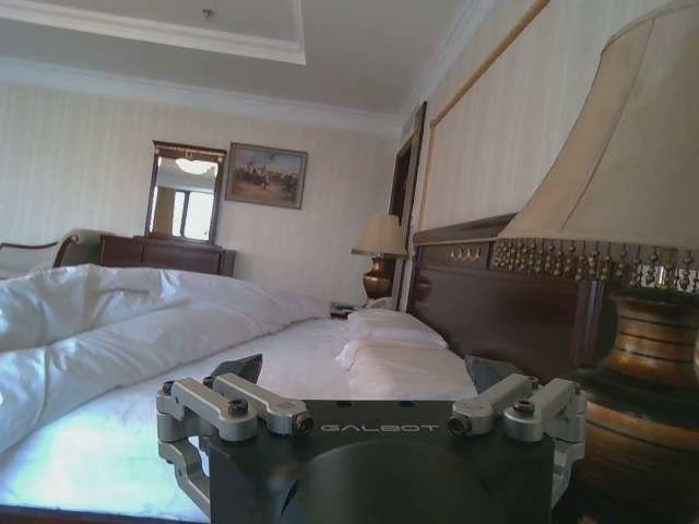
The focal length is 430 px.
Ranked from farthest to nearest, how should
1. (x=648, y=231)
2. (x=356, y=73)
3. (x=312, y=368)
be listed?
(x=356, y=73) → (x=312, y=368) → (x=648, y=231)

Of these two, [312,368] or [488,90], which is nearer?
[312,368]

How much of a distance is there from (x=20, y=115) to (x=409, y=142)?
3.934 m

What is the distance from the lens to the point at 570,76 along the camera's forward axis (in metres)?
1.254

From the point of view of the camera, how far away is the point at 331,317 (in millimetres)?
2731

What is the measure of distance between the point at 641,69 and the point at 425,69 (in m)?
3.118

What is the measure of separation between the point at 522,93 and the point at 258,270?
133.57 inches

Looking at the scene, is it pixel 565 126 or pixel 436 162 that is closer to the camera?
pixel 565 126

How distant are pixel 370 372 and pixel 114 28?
3.611 meters

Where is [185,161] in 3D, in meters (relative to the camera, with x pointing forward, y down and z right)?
(4.384, -1.075, -1.635)

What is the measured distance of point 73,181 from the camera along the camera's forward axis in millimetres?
4367

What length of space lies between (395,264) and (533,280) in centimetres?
233.4

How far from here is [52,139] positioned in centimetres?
434.4

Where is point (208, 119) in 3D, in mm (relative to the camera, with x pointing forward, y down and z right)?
(4421, -1516, -1412)

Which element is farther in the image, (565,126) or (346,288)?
(346,288)

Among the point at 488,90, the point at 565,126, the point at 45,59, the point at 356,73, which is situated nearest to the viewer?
the point at 565,126

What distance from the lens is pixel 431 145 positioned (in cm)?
296.9

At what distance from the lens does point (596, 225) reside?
44.5 centimetres

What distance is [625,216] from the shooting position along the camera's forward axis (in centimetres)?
42.9

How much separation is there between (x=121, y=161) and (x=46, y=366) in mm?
4074

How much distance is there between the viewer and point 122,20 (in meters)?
3.369

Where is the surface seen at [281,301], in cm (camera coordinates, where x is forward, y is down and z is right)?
(202.9, 17.2, -29.8)

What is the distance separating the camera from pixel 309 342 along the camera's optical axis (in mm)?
1945
